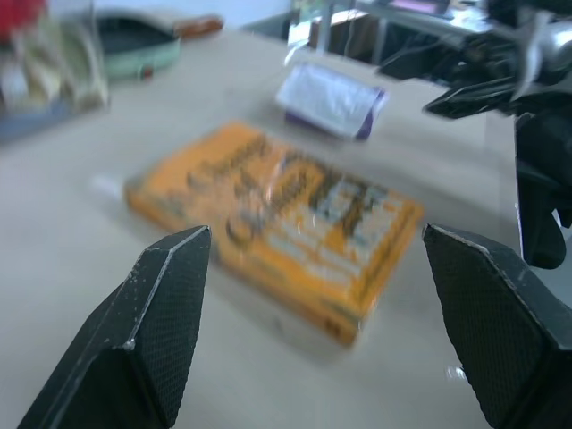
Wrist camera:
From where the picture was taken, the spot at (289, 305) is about 25.3 cm away.
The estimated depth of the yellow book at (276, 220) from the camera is 30.4 cm.
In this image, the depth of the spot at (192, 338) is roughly 8.3 cm.
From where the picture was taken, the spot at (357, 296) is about 24.9 cm away.
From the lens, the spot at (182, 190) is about 32.3 cm away.
